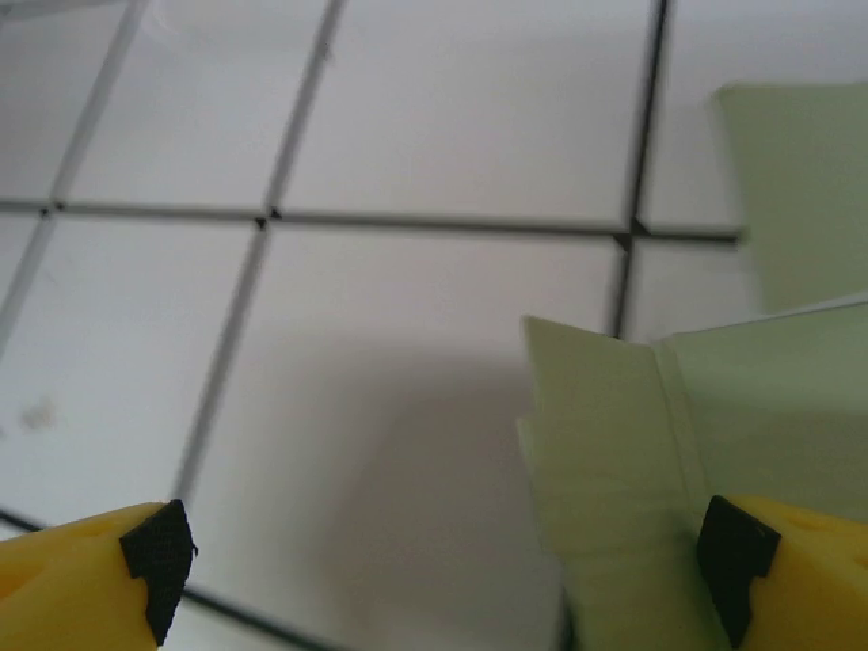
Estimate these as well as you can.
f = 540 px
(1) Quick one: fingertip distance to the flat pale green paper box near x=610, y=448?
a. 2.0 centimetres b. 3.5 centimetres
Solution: b
